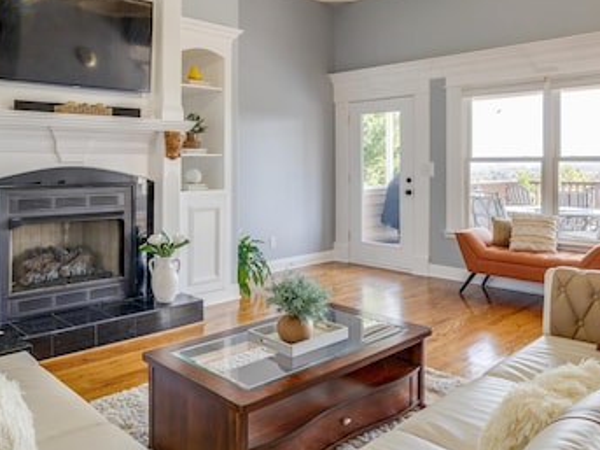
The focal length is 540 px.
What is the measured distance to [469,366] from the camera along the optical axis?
3.61 meters

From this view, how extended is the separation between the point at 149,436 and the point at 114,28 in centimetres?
294

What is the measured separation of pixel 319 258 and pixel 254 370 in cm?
472

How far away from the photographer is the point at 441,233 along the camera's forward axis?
6.22 m

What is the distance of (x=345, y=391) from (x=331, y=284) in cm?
334

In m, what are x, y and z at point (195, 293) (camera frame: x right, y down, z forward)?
(-0.91, 0.57, 4.66)

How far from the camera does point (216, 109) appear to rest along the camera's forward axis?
487 centimetres

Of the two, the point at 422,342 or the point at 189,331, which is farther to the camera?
the point at 189,331

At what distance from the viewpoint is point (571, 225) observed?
5.49m

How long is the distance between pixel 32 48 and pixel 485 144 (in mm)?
4526

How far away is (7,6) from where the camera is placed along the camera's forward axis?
330 centimetres

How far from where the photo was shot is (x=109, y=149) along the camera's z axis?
4.04 metres

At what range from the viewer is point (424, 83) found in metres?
6.14

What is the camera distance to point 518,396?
4.79ft

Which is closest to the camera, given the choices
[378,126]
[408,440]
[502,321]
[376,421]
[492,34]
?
[408,440]

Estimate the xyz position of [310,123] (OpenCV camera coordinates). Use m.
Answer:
(0.11, -1.27, 6.71)

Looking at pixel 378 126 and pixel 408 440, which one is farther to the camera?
pixel 378 126

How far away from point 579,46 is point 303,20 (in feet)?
9.74

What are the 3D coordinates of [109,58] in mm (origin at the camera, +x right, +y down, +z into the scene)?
(-1455, -1265, 3897)

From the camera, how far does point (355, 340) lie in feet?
8.55

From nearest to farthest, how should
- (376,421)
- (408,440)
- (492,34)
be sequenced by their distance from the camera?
(408,440)
(376,421)
(492,34)

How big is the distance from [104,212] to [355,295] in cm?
255

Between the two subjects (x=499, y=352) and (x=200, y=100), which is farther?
(x=200, y=100)
